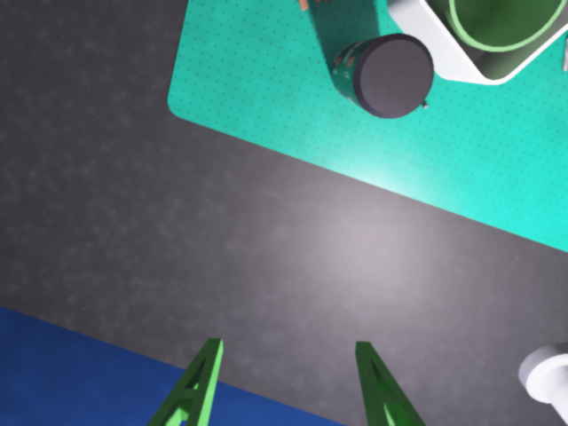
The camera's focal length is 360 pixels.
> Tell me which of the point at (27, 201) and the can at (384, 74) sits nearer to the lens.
can at (384, 74)
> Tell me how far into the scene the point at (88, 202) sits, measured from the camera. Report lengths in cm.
41.5
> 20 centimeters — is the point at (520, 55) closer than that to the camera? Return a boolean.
False
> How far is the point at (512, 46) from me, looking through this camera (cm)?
27.1
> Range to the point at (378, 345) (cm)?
49.5
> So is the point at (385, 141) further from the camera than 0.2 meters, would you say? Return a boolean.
True
